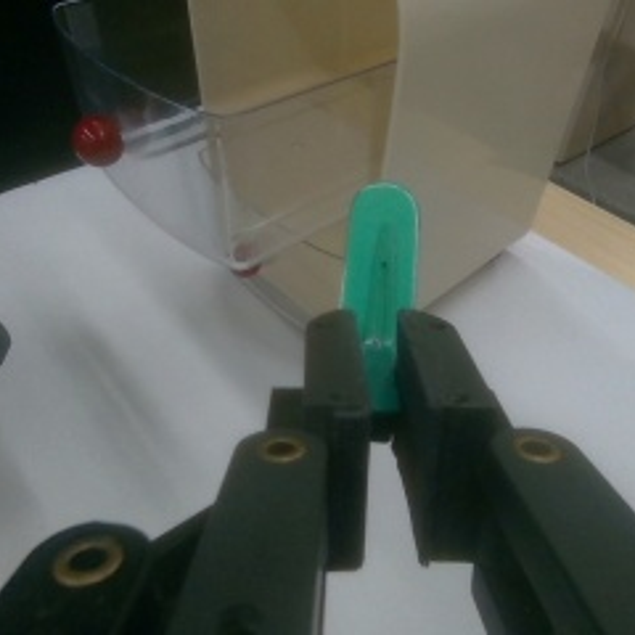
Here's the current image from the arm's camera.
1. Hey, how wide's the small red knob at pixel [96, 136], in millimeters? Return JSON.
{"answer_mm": 16}
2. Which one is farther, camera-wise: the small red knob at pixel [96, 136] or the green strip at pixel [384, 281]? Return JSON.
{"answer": "small red knob"}
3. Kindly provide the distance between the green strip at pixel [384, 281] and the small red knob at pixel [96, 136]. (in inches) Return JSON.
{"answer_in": 4.9}
